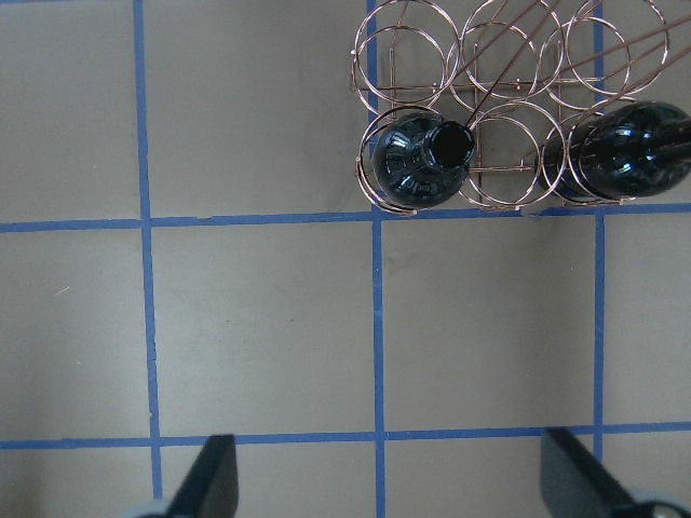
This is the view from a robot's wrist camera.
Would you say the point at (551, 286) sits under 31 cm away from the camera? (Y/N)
N
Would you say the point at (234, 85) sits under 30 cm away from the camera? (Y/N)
N
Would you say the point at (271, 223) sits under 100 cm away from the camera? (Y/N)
Y
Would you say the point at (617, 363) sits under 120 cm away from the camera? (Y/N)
Y
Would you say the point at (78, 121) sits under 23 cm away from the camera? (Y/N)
N
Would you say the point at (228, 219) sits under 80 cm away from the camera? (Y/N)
Y
